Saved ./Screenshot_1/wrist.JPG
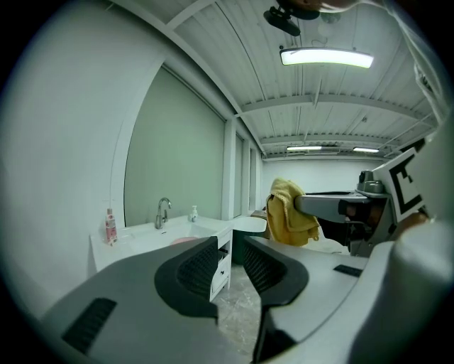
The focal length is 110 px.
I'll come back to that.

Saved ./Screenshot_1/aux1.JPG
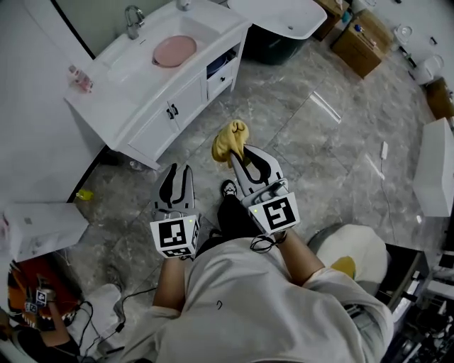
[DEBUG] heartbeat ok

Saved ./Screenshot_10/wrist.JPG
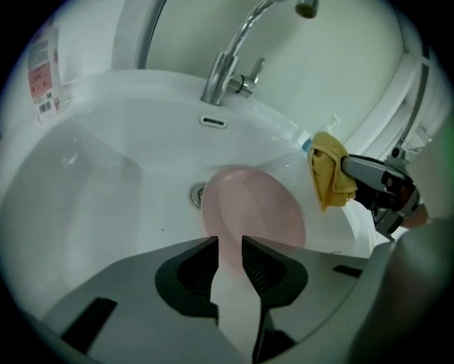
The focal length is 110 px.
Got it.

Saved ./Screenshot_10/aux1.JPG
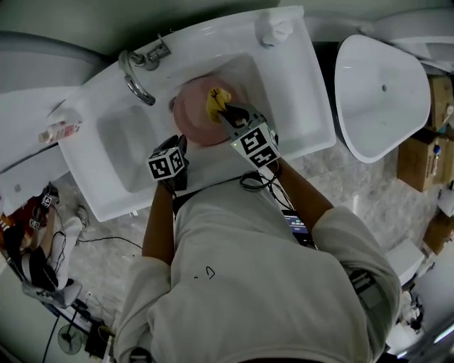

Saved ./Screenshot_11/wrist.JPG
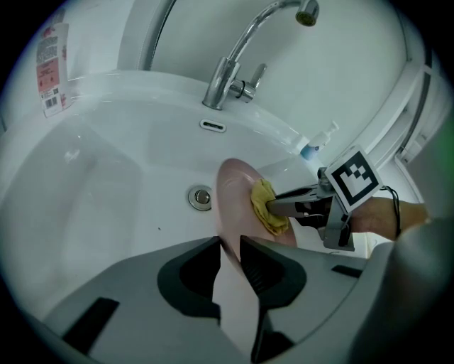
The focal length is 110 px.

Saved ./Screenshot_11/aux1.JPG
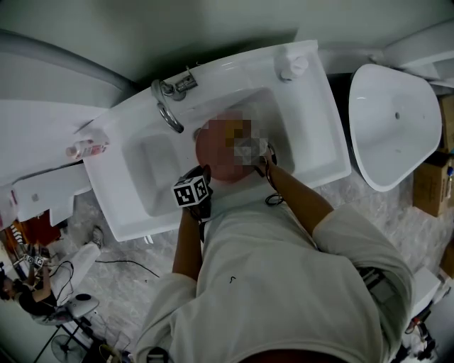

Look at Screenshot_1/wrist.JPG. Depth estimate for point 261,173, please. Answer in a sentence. The camera depth at point 261,173 is 3.92 meters.
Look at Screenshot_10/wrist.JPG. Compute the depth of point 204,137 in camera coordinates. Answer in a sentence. From the lens, point 204,137 is about 0.21 meters away.
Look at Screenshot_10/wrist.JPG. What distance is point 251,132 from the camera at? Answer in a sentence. The z-distance from the camera to point 251,132 is 0.23 meters.
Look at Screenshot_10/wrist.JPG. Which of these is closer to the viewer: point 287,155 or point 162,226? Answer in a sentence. Comparing how far point 287,155 and point 162,226 are from the camera, the nearer is point 162,226.
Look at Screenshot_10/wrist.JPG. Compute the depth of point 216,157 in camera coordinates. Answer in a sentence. From the lens, point 216,157 is about 0.24 meters away.
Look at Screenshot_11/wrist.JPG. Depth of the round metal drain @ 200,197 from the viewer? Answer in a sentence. The camera sees the round metal drain @ 200,197 at a depth of 0.23 meters.
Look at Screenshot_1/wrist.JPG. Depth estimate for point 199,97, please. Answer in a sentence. Along the camera's viewing axis, point 199,97 is 1.43 meters out.
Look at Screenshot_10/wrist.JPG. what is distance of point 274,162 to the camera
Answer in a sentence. Point 274,162 has a depth from the camera of 0.31 meters.
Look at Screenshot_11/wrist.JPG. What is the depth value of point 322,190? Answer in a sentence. The z-distance from the camera to point 322,190 is 0.14 meters.
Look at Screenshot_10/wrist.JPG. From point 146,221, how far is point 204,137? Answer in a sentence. The straight-line distance between point 146,221 and point 204,137 is 0.19 meters.
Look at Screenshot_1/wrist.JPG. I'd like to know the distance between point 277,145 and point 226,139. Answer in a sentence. The straight-line distance between point 277,145 and point 226,139 is 1.98 meters.
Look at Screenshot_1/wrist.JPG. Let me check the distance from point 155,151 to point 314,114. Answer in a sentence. Point 155,151 and point 314,114 are 3.03 meters apart.
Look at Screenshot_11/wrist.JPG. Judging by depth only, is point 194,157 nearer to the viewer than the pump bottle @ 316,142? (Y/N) Y
